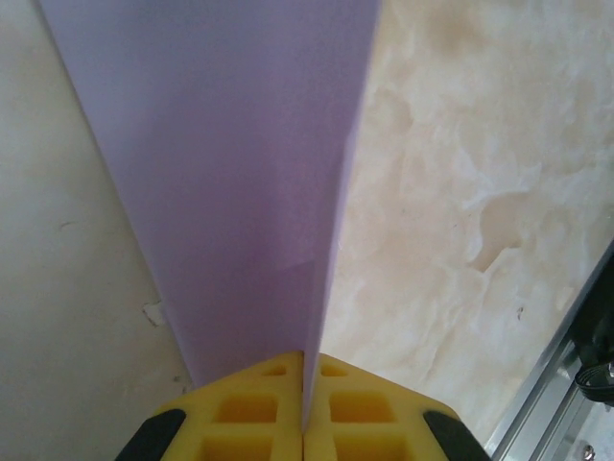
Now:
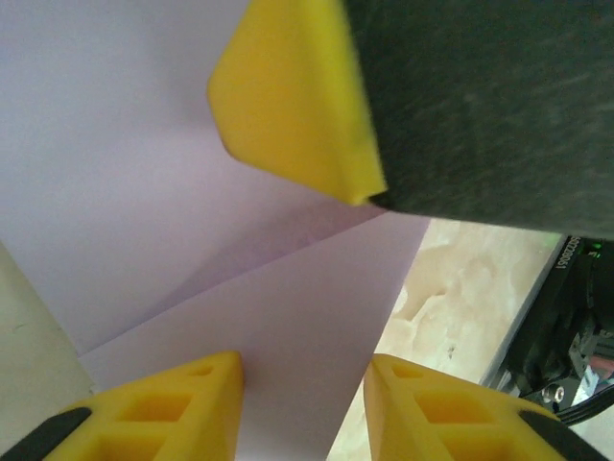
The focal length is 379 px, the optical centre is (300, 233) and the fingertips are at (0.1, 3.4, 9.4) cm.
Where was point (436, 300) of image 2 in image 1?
[510, 252]
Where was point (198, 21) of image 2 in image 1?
out of view
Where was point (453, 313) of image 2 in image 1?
[526, 270]
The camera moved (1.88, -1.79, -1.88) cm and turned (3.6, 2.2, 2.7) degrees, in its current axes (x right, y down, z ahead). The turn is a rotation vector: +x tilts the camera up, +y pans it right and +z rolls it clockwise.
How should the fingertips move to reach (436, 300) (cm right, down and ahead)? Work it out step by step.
In image 1: (510, 252)
Lens distortion: small
With the camera's turn undone = (510, 252) rotated by (-3.6, -2.2, -2.7) degrees = (493, 266)
Shift in x = 493 - 436 = 57 px
Pixels from centre = 493 - 300 = 193 px
Depth = (focal length · move right - pixels from centre · move ahead) / shift = (379 · 1.88 - 193 · (-1.88)) / 57 = (712.52 - (-362.84)) / 57 = 1075.36 / 57 = 18.9 cm
Right of the camera = (x - centre x) · depth / focal length = (436 - 300) · 18.9 / 379 = 6.8 cm
Down from the camera = (y - centre y) · depth / focal length = (300 - 233) · 18.9 / 379 = 3.3 cm
Offset = (right, down, depth) - fingertips = (6.8, 3.3, 18.9) - (0.1, 3.4, 9.4) = (6.7, -0.1, 9.5) cm
Would closing now pinch that exact spot? no
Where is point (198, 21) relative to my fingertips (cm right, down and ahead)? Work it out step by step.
In image 1: out of view, so can't triangulate
Depth by eye ≈ 11.8 cm
Right of the camera = (x - centre x) · depth / focal length = (198 - 300) · 11.8 / 379 = -3.2 cm
Down from the camera = (y - centre y) · depth / focal length = (21 - 233) · 11.8 / 379 = -6.6 cm
Offset = (right, down, depth) - fingertips = (-3.2, -6.6, 11.8) - (0.1, 3.4, 9.4) = (-3.3, -10.0, 2.4) cm
Would closing now pinch that exact spot? no
